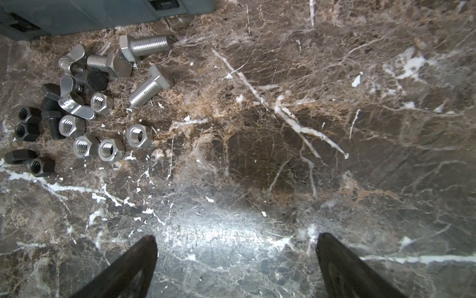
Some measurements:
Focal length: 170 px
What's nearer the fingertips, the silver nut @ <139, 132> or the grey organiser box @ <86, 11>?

The silver nut

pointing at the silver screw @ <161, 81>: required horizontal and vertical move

Left by 3.1 inches and up by 2.7 inches

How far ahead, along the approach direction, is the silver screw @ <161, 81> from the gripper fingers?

4.7 inches

